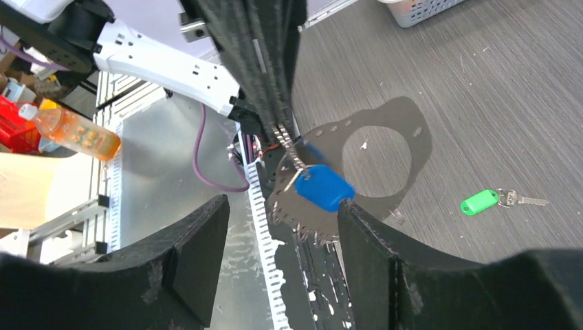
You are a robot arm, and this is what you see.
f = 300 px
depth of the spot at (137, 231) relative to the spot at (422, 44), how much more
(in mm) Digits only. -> 121
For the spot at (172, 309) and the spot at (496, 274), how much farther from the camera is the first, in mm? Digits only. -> 36
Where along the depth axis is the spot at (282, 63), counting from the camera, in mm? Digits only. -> 141
